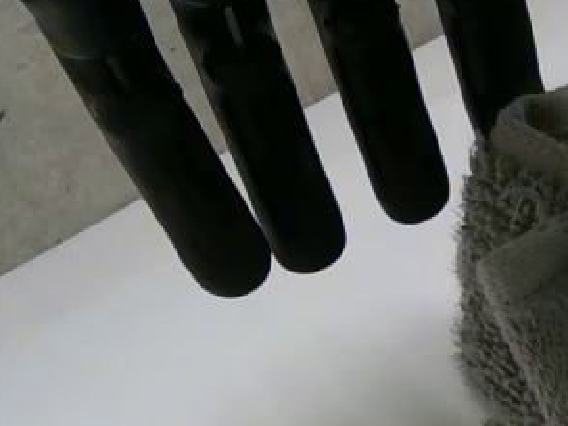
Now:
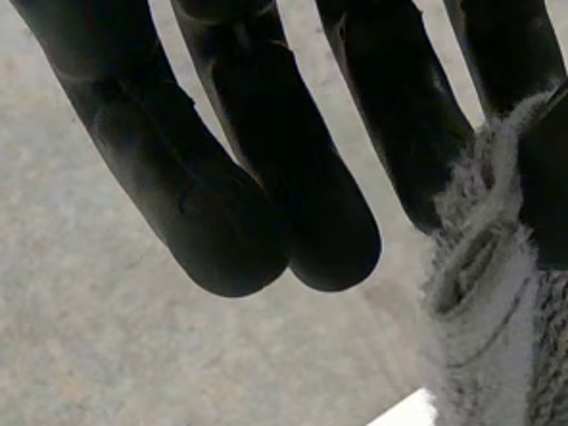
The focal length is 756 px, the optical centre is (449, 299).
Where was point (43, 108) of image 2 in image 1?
out of view
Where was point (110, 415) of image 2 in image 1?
out of view
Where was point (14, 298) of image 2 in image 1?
out of view
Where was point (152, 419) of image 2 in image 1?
out of view
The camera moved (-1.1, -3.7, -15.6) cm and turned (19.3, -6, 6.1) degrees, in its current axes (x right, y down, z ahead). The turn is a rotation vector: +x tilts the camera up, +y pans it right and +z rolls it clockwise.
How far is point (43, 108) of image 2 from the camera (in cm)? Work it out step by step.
Same point in image 1: out of view, so can't triangulate
Depth ≈ 68.1 cm
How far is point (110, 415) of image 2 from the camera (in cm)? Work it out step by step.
Same point in image 1: out of view, so can't triangulate
Depth ≈ 70.2 cm
